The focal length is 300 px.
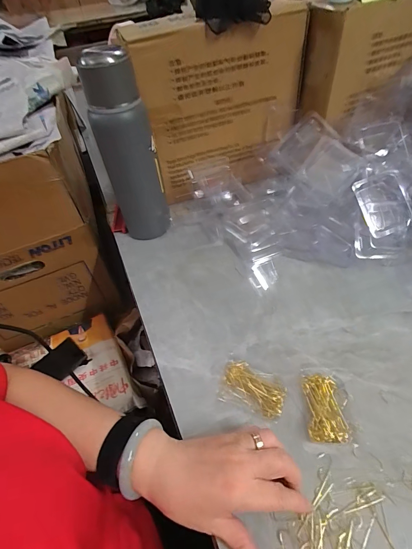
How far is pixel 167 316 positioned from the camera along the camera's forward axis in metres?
0.435

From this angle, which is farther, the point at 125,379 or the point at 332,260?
the point at 125,379

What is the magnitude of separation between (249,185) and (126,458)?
0.523 meters

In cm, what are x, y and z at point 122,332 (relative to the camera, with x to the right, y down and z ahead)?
(-20.3, 14.0, 73.3)

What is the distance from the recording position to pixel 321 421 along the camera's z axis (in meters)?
0.315

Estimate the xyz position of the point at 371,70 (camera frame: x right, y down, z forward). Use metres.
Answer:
(0.270, -0.334, 0.494)

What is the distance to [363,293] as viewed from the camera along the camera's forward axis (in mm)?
432

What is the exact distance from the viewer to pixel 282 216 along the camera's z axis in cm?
52.6

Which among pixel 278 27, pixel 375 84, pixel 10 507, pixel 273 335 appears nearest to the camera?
pixel 10 507

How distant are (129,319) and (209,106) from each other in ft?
1.661

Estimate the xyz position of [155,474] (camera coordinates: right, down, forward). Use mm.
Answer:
(-44, 176, 266)

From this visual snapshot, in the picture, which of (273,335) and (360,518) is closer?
(360,518)

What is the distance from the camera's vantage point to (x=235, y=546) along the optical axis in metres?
0.254

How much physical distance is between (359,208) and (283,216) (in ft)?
0.387

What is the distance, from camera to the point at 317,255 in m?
0.473

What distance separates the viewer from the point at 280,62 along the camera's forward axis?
482mm

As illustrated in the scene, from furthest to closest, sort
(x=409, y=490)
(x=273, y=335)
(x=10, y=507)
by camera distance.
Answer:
(x=273, y=335) → (x=409, y=490) → (x=10, y=507)

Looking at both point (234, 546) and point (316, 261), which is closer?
point (234, 546)

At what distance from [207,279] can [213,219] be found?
13.9 cm

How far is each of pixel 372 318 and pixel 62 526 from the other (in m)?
0.395

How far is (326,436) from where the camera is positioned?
0.305 metres

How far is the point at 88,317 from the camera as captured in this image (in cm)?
81.1

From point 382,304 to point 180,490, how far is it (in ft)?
1.123
